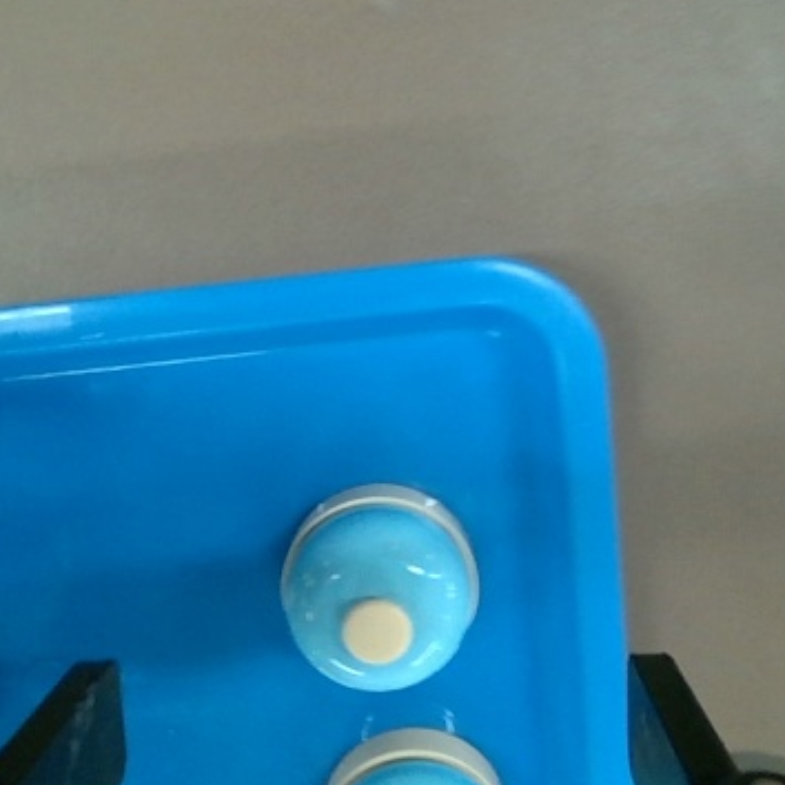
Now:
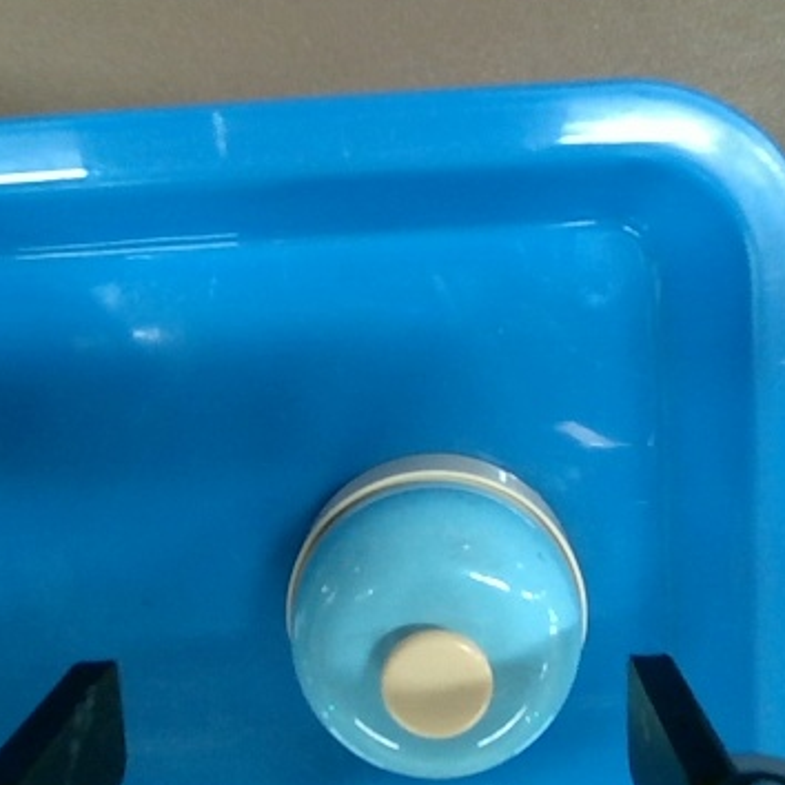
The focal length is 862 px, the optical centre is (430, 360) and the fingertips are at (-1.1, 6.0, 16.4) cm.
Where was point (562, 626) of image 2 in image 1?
[457, 592]
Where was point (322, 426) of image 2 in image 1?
[298, 468]
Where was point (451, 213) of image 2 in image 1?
[374, 332]
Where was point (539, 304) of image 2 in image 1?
[435, 385]
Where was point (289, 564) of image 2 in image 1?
[282, 559]
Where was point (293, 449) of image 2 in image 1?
[281, 484]
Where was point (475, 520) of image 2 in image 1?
[400, 530]
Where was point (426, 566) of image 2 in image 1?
[370, 560]
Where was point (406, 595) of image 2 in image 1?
[357, 578]
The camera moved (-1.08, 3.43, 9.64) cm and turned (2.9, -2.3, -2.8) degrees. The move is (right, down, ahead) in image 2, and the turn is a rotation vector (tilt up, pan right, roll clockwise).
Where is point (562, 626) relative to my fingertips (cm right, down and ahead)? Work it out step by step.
Same point in image 1: (457, 592)
Lens distortion: small
Without the rotation = (457, 592) rotated by (-2.9, 2.3, 2.8) degrees = (480, 642)
Disparity in x = 480 - 562 = -82 px
Pixels from centre = 480 - 430 = 50 px
Depth = (focal length * move right - pixels from centre * move ahead) / disparity = (862 * (-1.08) - 50 * 9.64) / (-82) = (-930.96 - 482) / (-82) = -1412.96 / (-82) = 17.2 cm
Right of the camera = (x - centre x) * depth / focal length = (562 - 430) * 17.2 / 862 = 2.6 cm
Down from the camera = (y - centre y) * depth / focal length = (626 - 360) * 17.2 / 862 = 5.3 cm
From the fingertips = (right, down, depth) - fingertips = (2.6, 5.3, 17.2) - (-1.1, 6.0, 16.4) = (3.7, -0.7, 0.8) cm
Between the fingers? maybe
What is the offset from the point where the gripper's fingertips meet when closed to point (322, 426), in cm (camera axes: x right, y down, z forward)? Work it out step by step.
Same point in image 1: (298, 468)
Lens distortion: small
Without the rotation = (298, 468) rotated by (-2.9, 2.3, 2.8) degrees = (326, 506)
Disparity in y = 506 - 426 = 80 px
Pixels from centre = 506 - 360 = 146 px
Depth = (focal length * move down - pixels from centre * move ahead) / disparity = (862 * 3.43 - 146 * 9.64) / 80 = (2956.66 - 1407.44) / 80 = 1549.22 / 80 = 19.4 cm
Right of the camera = (x - centre x) * depth / focal length = (322 - 430) * 19.4 / 862 = -2.4 cm
Down from the camera = (y - centre y) * depth / focal length = (426 - 360) * 19.4 / 862 = 1.5 cm
From the fingertips = (right, down, depth) - fingertips = (-2.4, 1.5, 19.4) - (-1.1, 6.0, 16.4) = (-1.3, -4.5, 3.0) cm
Between the fingers? no
